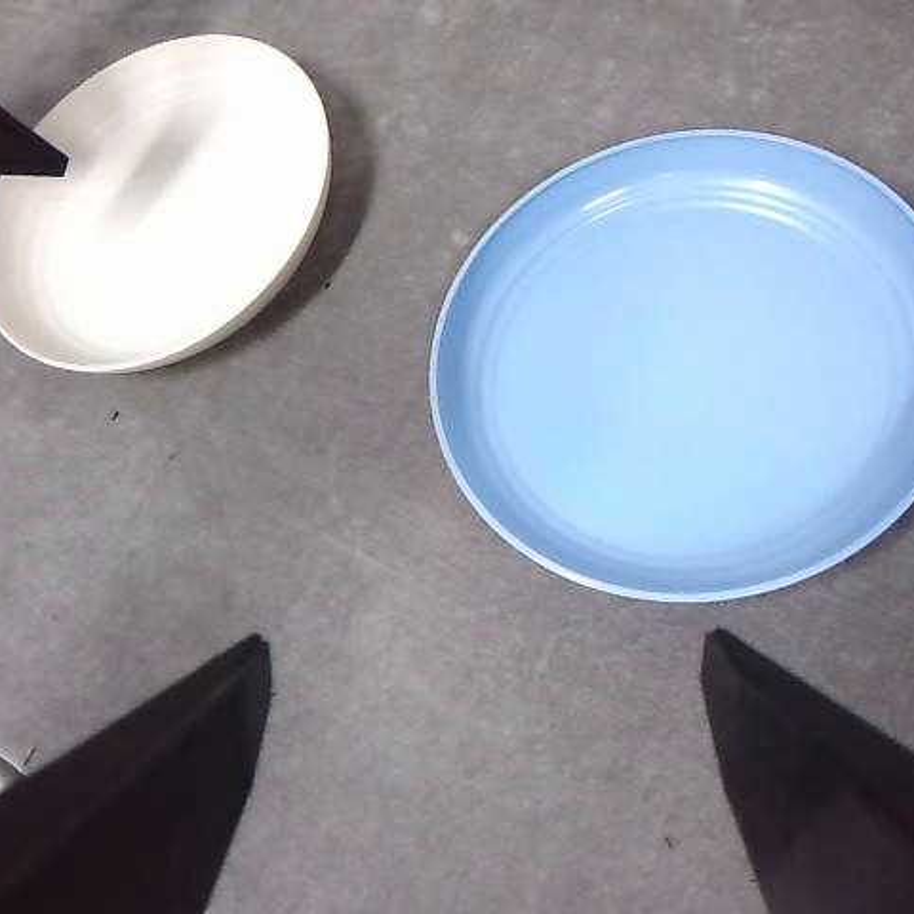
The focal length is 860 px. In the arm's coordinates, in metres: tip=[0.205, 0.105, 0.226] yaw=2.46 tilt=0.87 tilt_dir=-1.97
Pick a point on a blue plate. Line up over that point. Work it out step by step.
Blue plate: at (699, 360)
Where the gripper would land: (664, 786)
Offset right in the picture ≈ 0.030 m
Offset up in the picture ≈ 0.158 m
Picture right, in the arm's axes = (cos(yaw), sin(yaw)) = (cos(2.46), sin(2.46)) = (-0.777, 0.630)
Picture up, in the arm's axes = (-sin(yaw), cos(yaw)) = (-0.630, -0.777)
Move = offset right × picture right + offset up × picture up = 0.030 × (-0.777, 0.630) + 0.158 × (-0.630, -0.777) = (-0.123, -0.104) m
New position = tip + move = (0.205, 0.105) + (-0.123, -0.104) = (0.082, 0.001) m
Distance to move = √((-0.123)² + (-0.104)²) = 0.161 m
Lined up before the move (within 0.02 m)? 0.161 ≥ 0.02, so no
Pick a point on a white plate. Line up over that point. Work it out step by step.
White plate: at (149, 212)
Where the gripper would land: (664, 786)
Offset right in the picture ≈ -0.243 m
Offset up in the picture ≈ 0.288 m
Picture right, in the arm's axes = (cos(yaw), sin(yaw)) = (cos(2.46), sin(2.46)) = (-0.777, 0.630)
Picture up, in the arm's axes = (-sin(yaw), cos(yaw)) = (-0.630, -0.777)
Move = offset right × picture right + offset up × picture up = -0.243 × (-0.777, 0.630) + 0.288 × (-0.630, -0.777) = (0.007, -0.377) m
New position = tip + move = (0.205, 0.105) + (0.007, -0.377) = (0.212, -0.272) m
Distance to move = √(0.007² + (-0.377)²) = 0.377 m
Lined up before the move (within 0.02 m)? 0.377 ≥ 0.02, so no
